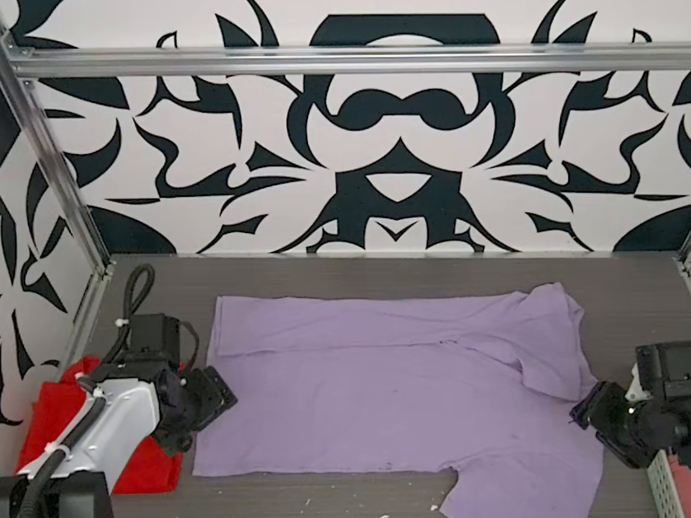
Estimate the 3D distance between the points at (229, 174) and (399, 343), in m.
0.44
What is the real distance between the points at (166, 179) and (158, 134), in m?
0.09
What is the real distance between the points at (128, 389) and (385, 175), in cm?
67.6
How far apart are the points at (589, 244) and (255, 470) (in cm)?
79.5
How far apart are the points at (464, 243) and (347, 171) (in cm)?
29.4
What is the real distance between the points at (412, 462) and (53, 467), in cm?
57.0
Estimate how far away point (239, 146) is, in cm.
109.2
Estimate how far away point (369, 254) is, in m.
1.27
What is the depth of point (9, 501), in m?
0.48
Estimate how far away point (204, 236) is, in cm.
125.1
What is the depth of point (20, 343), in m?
1.02
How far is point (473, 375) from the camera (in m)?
1.06
